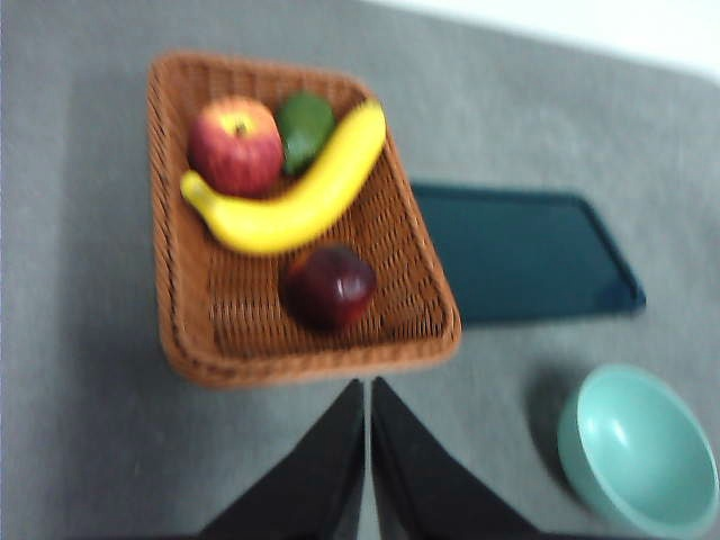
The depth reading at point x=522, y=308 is 47.2 cm.
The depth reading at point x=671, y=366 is 50.7 cm.
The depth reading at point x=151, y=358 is 33.4 cm.
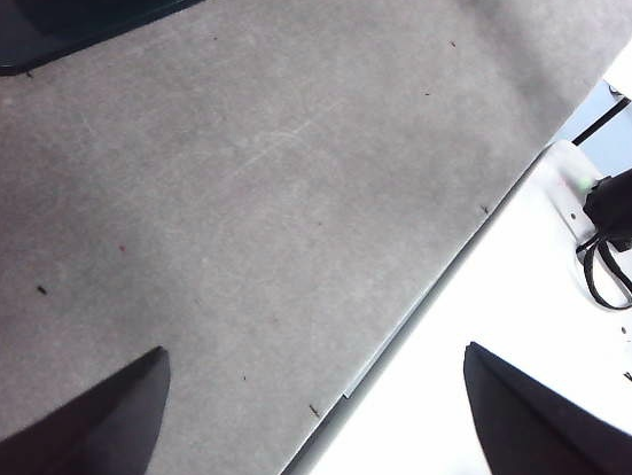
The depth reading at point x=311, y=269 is 33.2 cm.
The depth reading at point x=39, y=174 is 27.5 cm.
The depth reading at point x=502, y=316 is 39.2 cm.
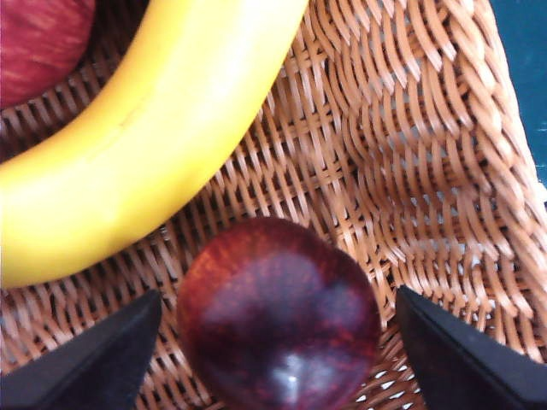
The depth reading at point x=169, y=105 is 10.6 cm.
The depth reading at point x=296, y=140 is 16.1 cm.
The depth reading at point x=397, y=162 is 13.7 cm.
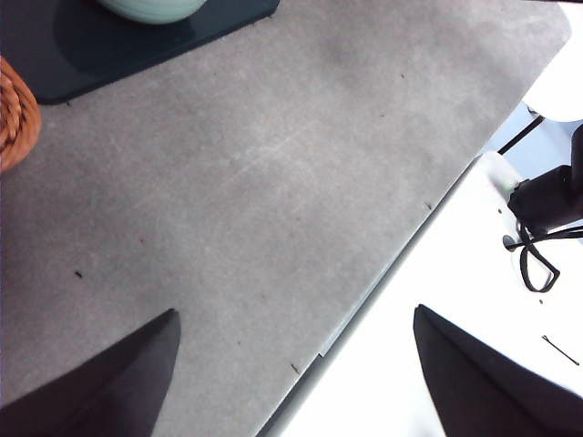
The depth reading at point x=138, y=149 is 30.5 cm.
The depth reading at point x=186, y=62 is 35.0 cm.
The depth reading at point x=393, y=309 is 35.9 cm.
